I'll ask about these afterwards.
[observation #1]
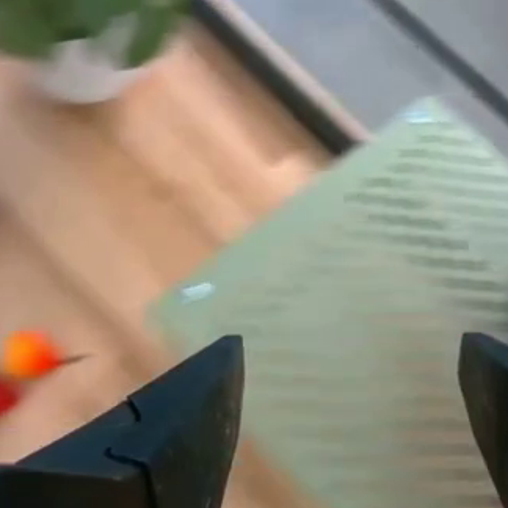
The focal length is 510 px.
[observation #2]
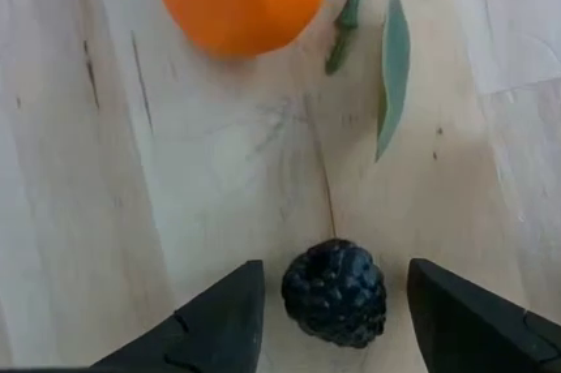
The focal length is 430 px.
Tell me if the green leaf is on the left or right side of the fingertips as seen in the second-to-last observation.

Left

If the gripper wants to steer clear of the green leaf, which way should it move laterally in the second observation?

Left

